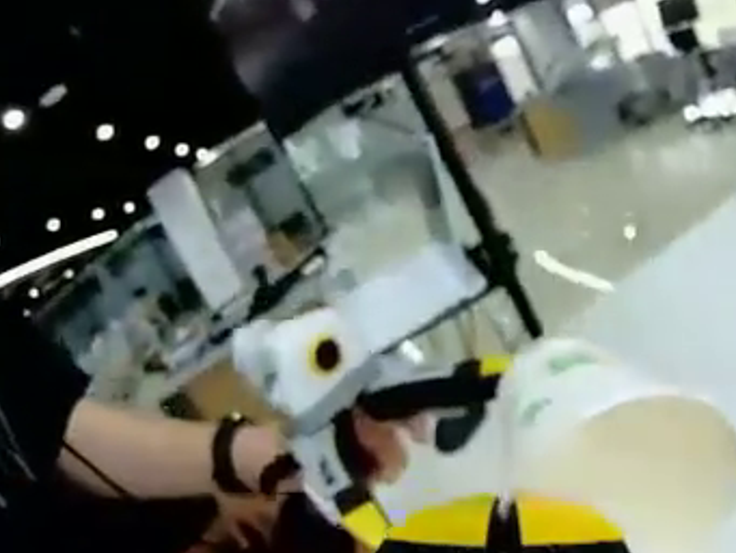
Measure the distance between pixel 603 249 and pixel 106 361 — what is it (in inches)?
241.99

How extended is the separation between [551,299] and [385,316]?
206.0cm

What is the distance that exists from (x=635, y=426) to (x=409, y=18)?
0.567 meters

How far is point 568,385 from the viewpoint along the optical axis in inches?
4.45

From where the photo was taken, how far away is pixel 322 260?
2.256 meters

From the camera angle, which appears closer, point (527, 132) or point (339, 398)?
point (339, 398)

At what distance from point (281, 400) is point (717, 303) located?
62.6cm

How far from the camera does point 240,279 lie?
5984mm

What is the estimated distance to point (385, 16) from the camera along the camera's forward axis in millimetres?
544

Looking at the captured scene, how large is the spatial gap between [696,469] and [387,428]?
26.5 centimetres

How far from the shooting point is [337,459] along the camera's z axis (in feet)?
0.881

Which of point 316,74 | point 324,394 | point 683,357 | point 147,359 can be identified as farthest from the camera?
point 147,359

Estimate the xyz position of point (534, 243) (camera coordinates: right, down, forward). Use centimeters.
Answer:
(127.6, -26.6, 337.8)

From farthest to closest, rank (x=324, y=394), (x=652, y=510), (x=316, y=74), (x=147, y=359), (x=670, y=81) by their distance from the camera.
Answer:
(x=147, y=359), (x=670, y=81), (x=316, y=74), (x=324, y=394), (x=652, y=510)

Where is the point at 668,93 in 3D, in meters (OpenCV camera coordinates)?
(3.266, -2.181, 4.115)

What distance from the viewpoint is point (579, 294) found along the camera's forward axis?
8.007ft

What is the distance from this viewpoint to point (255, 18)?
729 millimetres

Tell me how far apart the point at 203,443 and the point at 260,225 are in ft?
19.134

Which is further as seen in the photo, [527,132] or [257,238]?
[257,238]

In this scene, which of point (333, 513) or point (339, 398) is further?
point (339, 398)

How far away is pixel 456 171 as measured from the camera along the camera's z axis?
2.581ft

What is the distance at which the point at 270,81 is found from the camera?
808 millimetres

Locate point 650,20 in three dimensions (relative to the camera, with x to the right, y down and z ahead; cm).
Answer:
(298.5, -304.3, 391.9)
